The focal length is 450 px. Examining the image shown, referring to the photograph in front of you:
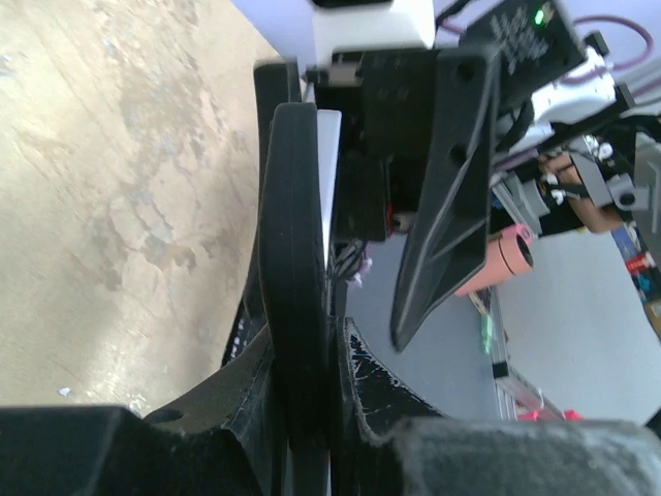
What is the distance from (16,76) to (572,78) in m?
0.461

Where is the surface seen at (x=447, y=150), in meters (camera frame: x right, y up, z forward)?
(0.048, 0.040, 0.180)

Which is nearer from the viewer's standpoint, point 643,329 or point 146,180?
point 146,180

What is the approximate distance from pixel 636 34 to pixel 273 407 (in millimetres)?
783

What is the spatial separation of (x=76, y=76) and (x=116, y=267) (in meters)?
0.162

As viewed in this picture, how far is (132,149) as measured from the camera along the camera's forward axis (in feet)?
1.218

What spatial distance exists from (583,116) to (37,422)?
0.543 m

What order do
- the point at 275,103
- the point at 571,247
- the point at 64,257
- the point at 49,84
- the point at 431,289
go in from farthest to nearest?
the point at 571,247, the point at 49,84, the point at 64,257, the point at 275,103, the point at 431,289

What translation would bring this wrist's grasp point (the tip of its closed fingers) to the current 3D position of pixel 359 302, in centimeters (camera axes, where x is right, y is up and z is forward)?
(4.1, -3.9, 38.5)

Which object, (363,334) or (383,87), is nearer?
(383,87)

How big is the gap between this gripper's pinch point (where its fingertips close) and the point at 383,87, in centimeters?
11.9

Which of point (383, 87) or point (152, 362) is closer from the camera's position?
point (383, 87)

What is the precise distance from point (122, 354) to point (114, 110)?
0.673 feet

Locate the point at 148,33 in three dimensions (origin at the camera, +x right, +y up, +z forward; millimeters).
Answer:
(-180, 212, 440)

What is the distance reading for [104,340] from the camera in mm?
292

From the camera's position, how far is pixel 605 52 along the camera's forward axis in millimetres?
458

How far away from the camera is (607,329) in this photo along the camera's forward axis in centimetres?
246.5

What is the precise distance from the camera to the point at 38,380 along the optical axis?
0.836 feet

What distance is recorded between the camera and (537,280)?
9.163ft

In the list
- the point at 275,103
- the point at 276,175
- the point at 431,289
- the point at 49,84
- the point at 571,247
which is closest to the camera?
the point at 276,175

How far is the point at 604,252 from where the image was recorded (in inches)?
106.05

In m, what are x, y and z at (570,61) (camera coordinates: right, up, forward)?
(0.126, 0.098, 0.229)

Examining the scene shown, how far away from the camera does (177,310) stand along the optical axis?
344 millimetres

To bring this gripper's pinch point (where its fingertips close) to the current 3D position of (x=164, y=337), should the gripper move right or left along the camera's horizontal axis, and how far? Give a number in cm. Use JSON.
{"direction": "left", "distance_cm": 11.6}

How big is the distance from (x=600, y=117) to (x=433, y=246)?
1.350 feet

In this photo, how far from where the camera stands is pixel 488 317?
0.823 meters

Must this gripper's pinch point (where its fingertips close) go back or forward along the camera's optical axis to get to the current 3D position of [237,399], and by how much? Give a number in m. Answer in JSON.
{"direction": "back", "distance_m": 0.068}
